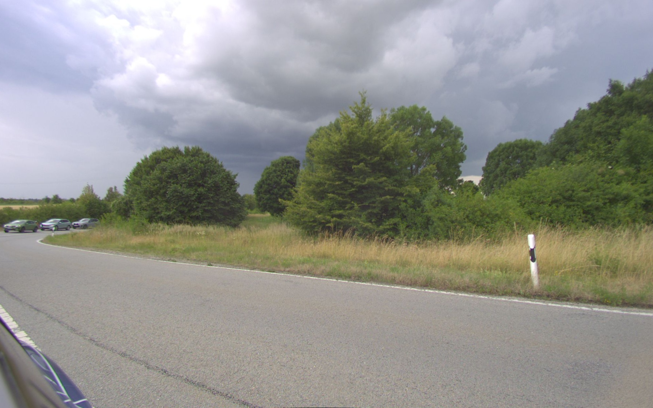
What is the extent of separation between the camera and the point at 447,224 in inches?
531

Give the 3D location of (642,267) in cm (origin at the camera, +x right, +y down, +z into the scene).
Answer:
(693, 135, 731)

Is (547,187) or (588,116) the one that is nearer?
(547,187)

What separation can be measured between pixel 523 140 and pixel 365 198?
2999cm

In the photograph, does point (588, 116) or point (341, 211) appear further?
point (588, 116)

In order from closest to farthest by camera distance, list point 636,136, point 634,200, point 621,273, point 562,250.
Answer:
point 621,273 → point 562,250 → point 634,200 → point 636,136

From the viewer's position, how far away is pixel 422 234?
549 inches

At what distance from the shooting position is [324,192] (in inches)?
646

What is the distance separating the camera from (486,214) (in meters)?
15.7

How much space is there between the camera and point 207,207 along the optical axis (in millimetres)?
27144

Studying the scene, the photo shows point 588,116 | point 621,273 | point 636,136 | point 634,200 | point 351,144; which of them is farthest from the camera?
point 588,116

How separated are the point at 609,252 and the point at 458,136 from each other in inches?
598

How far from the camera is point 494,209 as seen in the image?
46.8 ft

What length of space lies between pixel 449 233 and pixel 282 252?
6698mm

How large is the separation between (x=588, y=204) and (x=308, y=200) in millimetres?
12396

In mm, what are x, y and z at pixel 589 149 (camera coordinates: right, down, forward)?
(17165, -3350, 21759)

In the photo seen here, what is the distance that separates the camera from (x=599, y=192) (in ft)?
50.6

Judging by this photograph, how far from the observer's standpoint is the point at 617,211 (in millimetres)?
14793

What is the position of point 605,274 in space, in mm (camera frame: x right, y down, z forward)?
(6197, 1511, 7390)

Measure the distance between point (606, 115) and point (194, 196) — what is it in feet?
100

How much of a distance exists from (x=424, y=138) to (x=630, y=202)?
33.5 feet

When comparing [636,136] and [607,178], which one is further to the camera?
[636,136]

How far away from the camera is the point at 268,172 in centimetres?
5217
